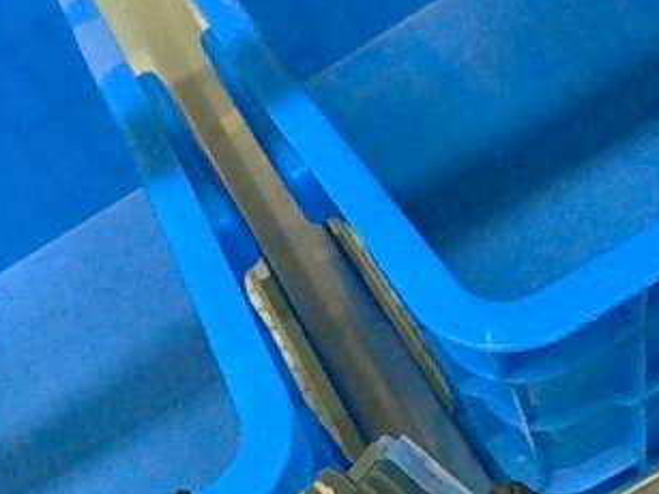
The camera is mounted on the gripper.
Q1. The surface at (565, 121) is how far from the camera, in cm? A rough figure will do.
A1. 47 cm

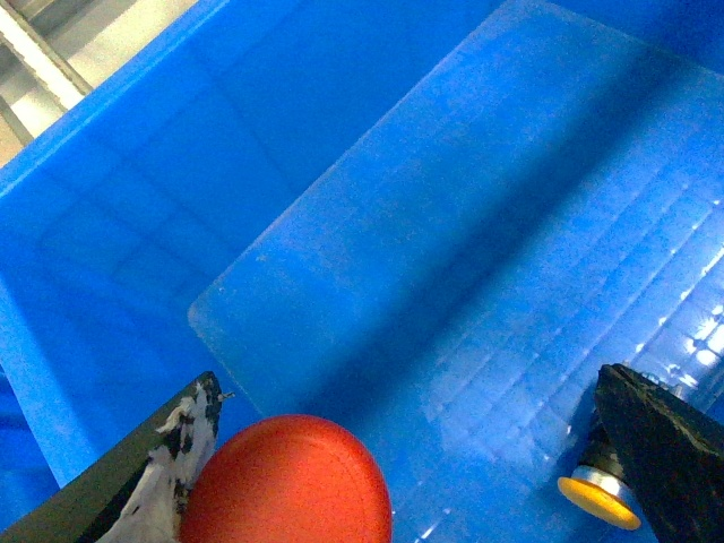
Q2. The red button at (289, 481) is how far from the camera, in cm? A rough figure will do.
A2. 8 cm

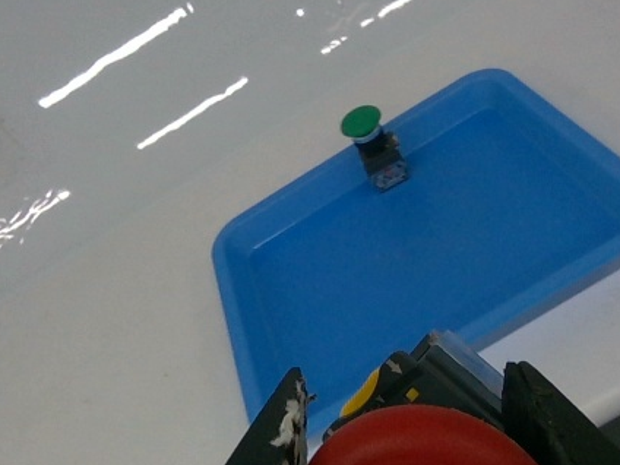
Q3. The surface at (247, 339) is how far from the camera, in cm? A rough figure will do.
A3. 47 cm

